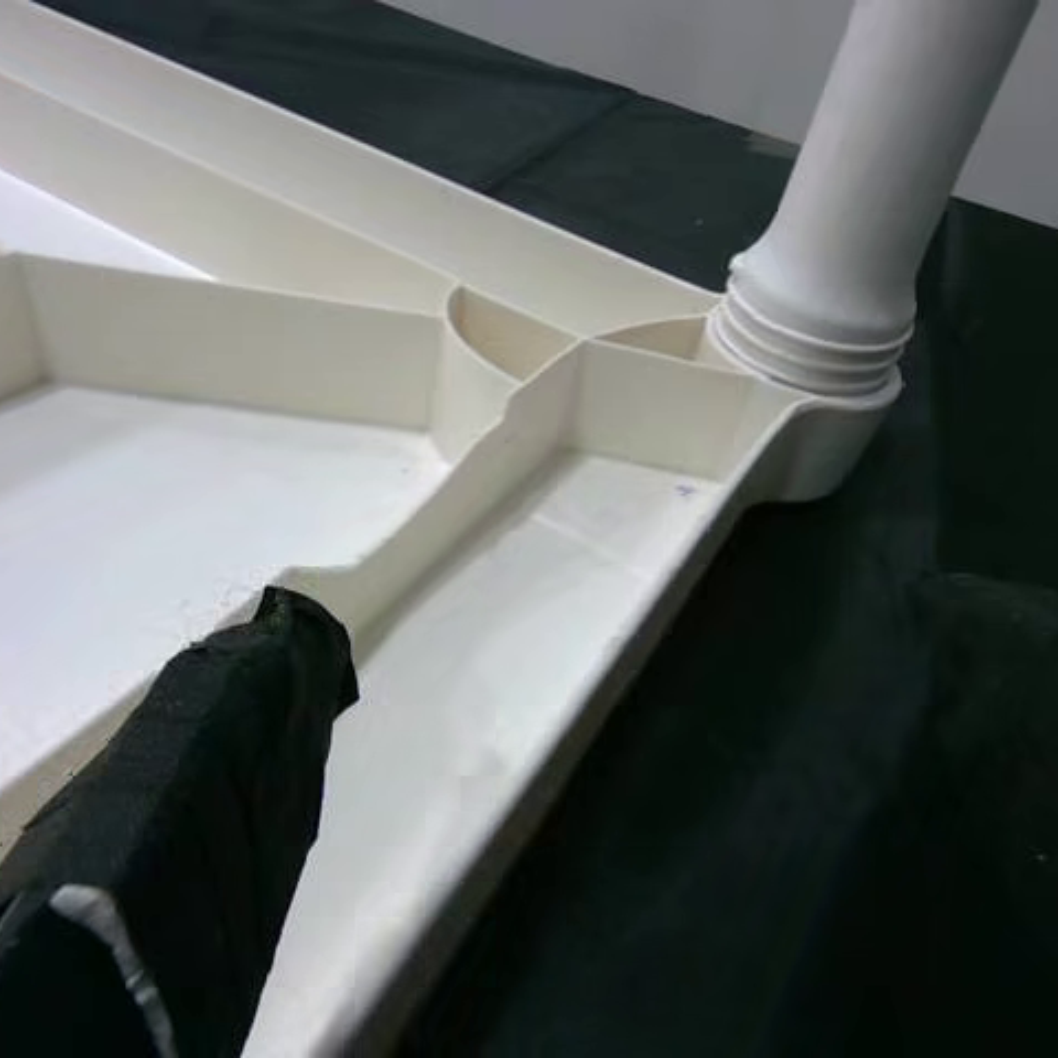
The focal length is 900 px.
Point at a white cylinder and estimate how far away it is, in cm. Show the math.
Pixel: (814, 314)
Opposite edges: (804, 150), (945, 206)
Span in the image = √((945 - 804)² + (206 - 150)²) = 152 px
True span ≈ 3.9 cm
Depth = focal length × true span / span in the image = 900 × 3.9 / 152 = 23.1 cm
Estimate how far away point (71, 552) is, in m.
0.193
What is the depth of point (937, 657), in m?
0.097
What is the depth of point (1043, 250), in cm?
48.2
